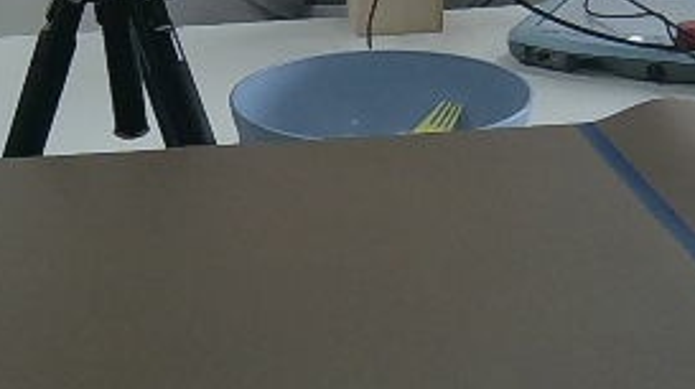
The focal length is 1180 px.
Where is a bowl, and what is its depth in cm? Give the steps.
Location: (365, 92)
Endpoints: (230, 101), (527, 85)
Size in the image = sqrt((527 - 230)**2 + (101 - 85)**2) = 297 px
Real size ~ 19.6 cm
Distance from the camera = focal length * real size / size in the image = 1180 * 19.6 / 297 = 77.9 cm
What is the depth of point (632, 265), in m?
0.516
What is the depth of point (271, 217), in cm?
58.3
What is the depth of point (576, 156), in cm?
63.7
